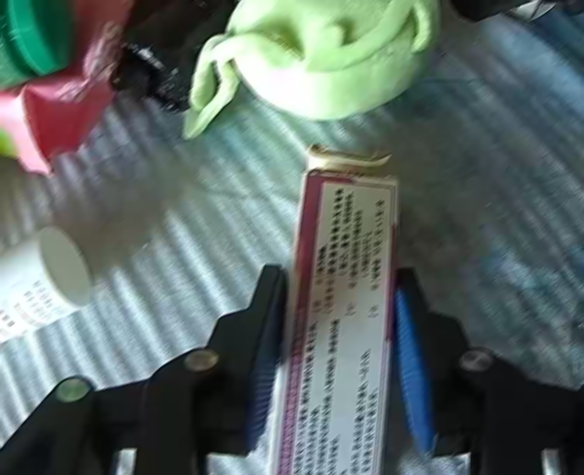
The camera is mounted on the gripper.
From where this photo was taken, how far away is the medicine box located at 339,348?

around 10.7 cm

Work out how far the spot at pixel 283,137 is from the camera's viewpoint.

around 15.1 cm

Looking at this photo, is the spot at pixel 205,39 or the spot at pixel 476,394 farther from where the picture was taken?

the spot at pixel 205,39

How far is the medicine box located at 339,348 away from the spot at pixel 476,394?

around 4.1 cm

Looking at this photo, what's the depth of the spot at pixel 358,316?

around 11.0 cm

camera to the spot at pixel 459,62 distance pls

around 15.8 cm

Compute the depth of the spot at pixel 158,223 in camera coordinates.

around 14.2 cm

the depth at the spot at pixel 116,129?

around 15.7 cm

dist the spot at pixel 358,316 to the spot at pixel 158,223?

around 7.4 cm

